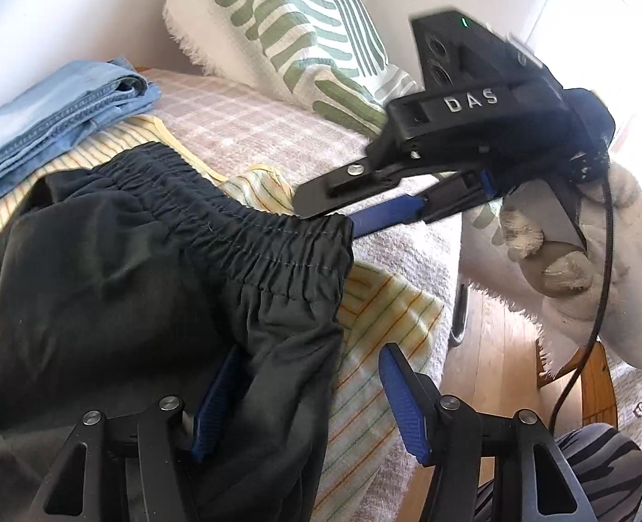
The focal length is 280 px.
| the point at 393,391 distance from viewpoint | 4 inches |
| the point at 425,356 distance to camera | 6 inches |
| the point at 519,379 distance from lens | 25 inches |
